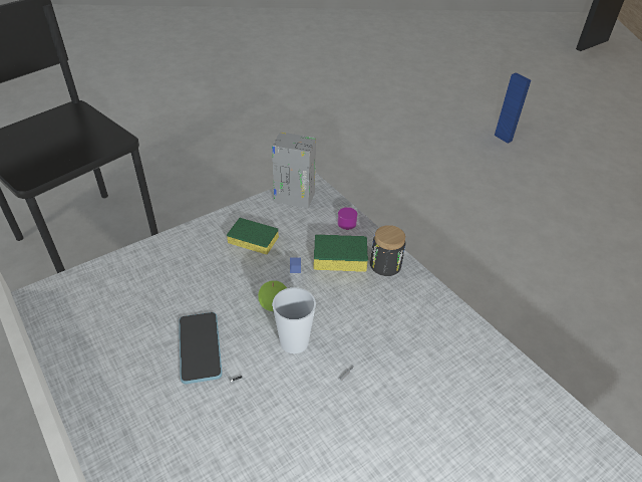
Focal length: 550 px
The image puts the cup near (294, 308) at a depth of 1.03 m.
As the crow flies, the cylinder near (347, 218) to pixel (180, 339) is 0.46 m.
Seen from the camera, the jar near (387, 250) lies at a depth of 1.12 m.
